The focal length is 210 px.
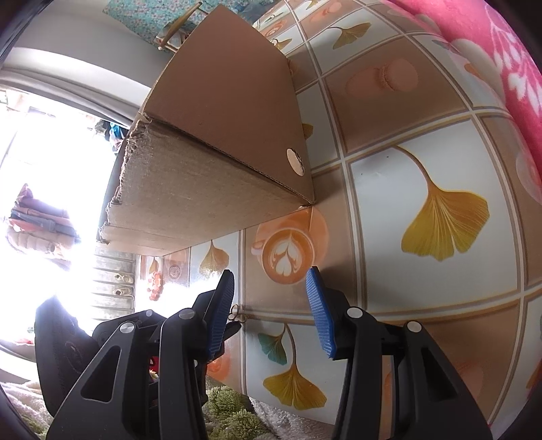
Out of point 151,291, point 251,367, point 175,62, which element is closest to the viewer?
point 175,62

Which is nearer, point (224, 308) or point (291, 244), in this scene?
point (224, 308)

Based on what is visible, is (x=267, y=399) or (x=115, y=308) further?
(x=115, y=308)

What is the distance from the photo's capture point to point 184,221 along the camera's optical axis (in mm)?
153

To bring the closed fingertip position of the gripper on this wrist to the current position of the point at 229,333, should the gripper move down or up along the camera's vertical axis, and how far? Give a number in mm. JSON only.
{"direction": "down", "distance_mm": 48}

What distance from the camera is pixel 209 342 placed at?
6.7 cm

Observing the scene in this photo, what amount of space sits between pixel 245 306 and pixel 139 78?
5.939 feet

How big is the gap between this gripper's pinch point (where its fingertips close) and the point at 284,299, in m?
0.021

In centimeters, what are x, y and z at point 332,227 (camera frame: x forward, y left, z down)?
(12.7, -4.0, 0.2)

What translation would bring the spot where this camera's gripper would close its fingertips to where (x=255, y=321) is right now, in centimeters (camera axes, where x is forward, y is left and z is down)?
(2.2, 1.2, 4.0)

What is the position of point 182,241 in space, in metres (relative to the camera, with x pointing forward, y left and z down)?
(0.216, 0.095, 0.020)

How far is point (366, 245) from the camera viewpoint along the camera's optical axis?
4.26 inches

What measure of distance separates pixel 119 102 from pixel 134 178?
188.9cm

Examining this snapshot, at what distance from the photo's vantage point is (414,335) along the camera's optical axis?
2.37 inches

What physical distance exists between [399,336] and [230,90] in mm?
146

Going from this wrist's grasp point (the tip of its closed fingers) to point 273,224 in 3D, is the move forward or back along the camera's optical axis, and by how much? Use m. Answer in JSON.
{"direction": "forward", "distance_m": 0.032}

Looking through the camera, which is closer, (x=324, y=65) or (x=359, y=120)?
(x=359, y=120)

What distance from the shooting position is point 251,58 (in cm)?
12.6

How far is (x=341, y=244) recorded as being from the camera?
120 millimetres

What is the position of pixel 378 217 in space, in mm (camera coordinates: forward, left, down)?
(105, -62, -4)

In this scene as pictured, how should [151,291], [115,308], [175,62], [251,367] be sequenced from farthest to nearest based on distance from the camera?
[115,308] > [151,291] > [251,367] > [175,62]

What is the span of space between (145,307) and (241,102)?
1.314ft

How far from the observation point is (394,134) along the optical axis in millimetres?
103

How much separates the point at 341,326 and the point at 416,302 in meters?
0.045

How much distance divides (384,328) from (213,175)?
0.107 m

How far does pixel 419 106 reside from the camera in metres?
0.089

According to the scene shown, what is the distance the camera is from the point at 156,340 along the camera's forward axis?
0.064 m
